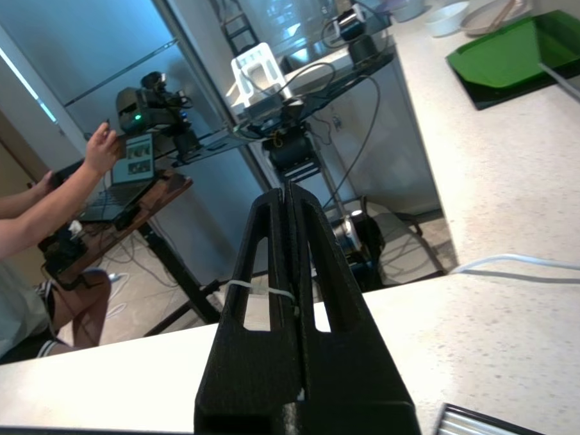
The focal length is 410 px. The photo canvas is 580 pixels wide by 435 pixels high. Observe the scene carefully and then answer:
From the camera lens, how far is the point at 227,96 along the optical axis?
1.62 metres

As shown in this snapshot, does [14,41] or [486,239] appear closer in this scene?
[486,239]

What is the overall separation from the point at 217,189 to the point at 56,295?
75.3 cm

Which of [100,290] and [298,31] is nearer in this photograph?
[100,290]

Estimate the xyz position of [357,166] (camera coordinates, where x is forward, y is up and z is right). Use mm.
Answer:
(1582, 190, 249)

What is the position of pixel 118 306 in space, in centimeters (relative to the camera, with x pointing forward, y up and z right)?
(234.1, -52.4, -100.8)

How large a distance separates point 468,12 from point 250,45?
0.64 meters

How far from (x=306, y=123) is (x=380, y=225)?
501 mm

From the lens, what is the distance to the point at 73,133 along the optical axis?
5.798 ft

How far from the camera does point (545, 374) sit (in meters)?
0.38

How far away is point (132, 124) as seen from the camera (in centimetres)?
111.2

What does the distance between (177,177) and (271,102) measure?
0.44m

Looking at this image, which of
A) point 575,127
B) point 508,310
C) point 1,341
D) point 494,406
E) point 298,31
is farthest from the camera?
point 298,31

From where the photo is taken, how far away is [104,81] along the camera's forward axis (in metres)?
1.59

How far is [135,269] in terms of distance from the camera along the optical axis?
8.449ft

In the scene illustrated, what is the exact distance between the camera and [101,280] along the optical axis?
151.5 cm

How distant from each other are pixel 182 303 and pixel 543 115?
175.9cm

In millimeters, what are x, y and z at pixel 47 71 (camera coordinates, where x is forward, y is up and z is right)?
(1592, 597, -990)

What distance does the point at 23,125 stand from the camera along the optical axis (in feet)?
9.88

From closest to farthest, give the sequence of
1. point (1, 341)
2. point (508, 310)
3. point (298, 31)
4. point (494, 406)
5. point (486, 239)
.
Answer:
point (494, 406) → point (508, 310) → point (486, 239) → point (1, 341) → point (298, 31)

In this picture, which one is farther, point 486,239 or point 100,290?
point 100,290

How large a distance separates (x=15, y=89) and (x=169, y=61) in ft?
7.58

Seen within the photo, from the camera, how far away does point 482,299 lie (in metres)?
0.46
